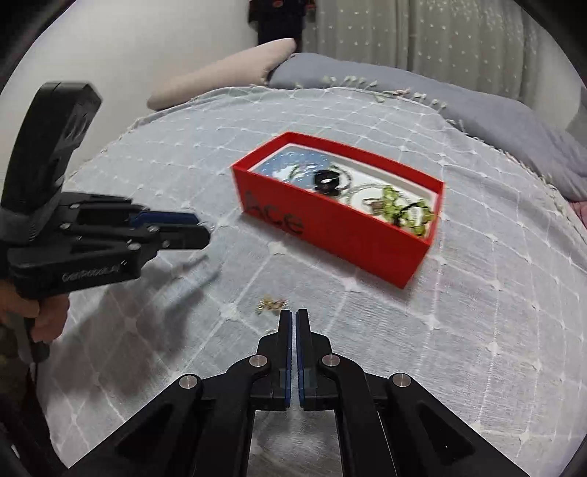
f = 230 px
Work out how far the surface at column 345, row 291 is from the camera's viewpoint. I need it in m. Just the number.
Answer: 0.171
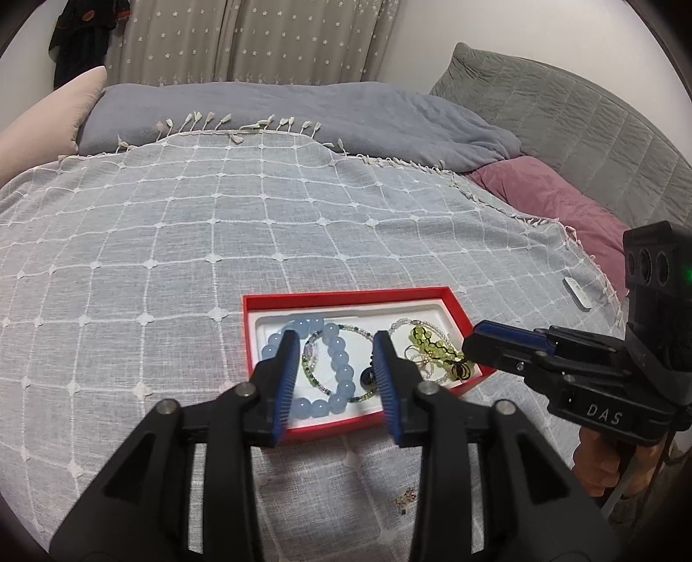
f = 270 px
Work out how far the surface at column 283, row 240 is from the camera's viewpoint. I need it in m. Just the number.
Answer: 0.305
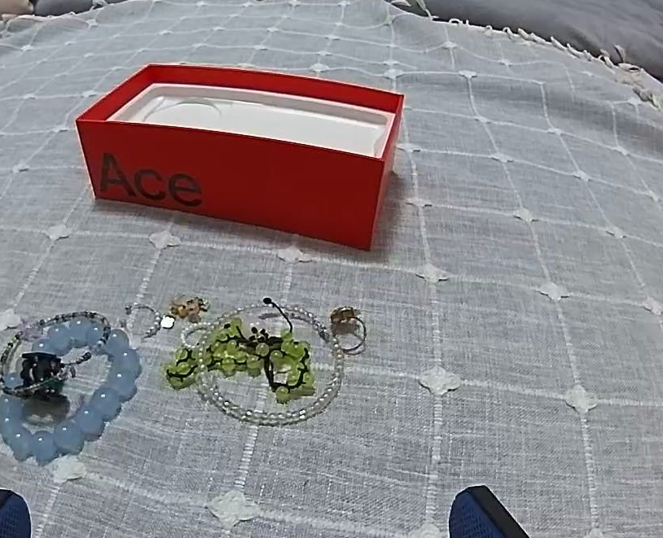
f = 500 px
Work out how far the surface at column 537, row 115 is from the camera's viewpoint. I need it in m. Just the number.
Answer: 0.431
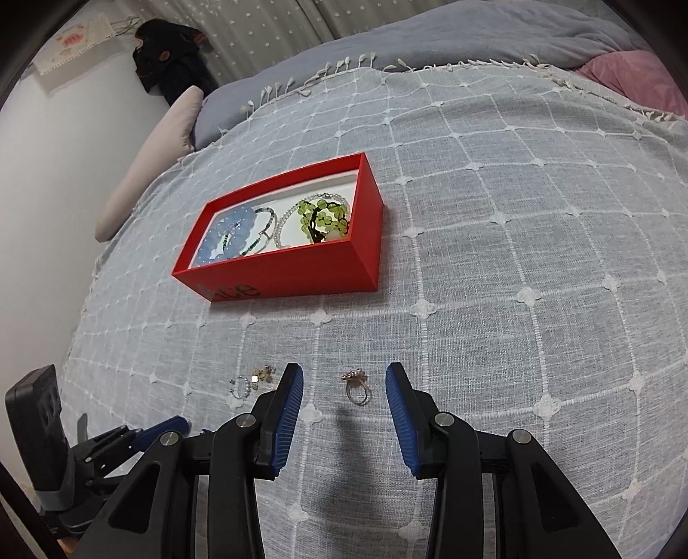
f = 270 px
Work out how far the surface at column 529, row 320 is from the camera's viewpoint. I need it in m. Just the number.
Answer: 0.134
